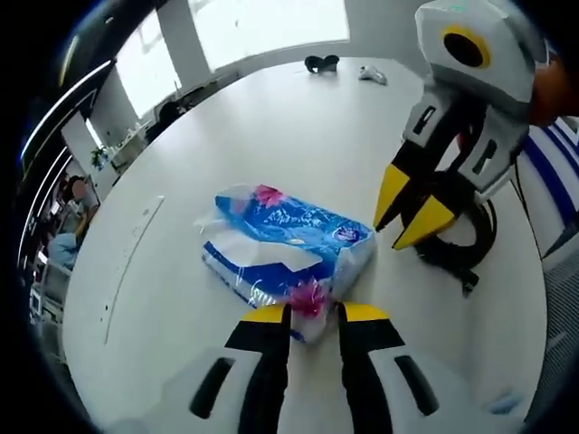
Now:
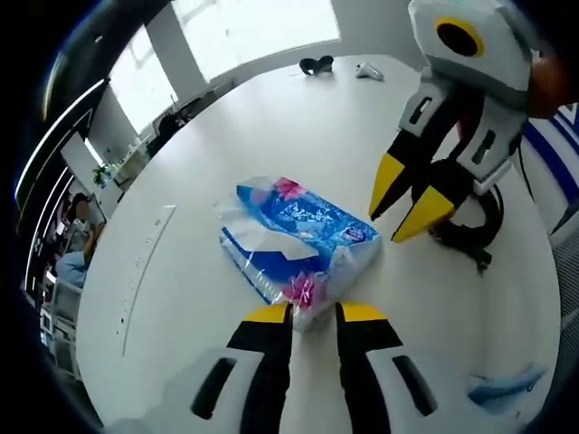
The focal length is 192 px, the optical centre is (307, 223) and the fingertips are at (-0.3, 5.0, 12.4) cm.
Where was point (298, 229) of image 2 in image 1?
[287, 236]
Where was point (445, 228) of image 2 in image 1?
[433, 244]
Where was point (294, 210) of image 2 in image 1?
[278, 217]
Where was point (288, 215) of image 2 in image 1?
[272, 223]
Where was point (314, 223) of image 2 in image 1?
[302, 228]
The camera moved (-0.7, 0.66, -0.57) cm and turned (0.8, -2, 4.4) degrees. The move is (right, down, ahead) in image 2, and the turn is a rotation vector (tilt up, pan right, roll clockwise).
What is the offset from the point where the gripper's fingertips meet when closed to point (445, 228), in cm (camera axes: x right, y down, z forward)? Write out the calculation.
In image 1: (433, 244)
Lens distortion: too large to triangulate
Estimated depth ≈ 13.4 cm
Right of the camera ≈ 11.8 cm
Down from the camera ≈ 0.4 cm
From the fingertips = (right, down, depth) − fingertips = (11.8, 0.4, 13.4) − (-0.3, 5.0, 12.4) = (12.1, -4.6, 1.0) cm
Between the fingers? no
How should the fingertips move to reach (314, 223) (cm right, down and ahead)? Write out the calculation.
In image 1: (302, 228)
Lens distortion: small
Corrected for the turn = (302, 228) rotated by (-0.8, 2, -4.4) degrees = (309, 231)
Disparity in y = 231 − 223 = 8 px, too small to triangulate
Estimated depth ≈ 15.3 cm
Right of the camera = (x − centre x) × depth / focal length = (314 − 307) × 15.3 / 192 = 0.6 cm
Down from the camera = (y − centre y) × depth / focal length = (223 − 223) × 15.3 / 192 = 0.0 cm
From the fingertips = (right, down, depth) − fingertips = (0.6, 0.0, 15.3) − (-0.3, 5.0, 12.4) = (0.9, -5.0, 2.9) cm
Between the fingers? no
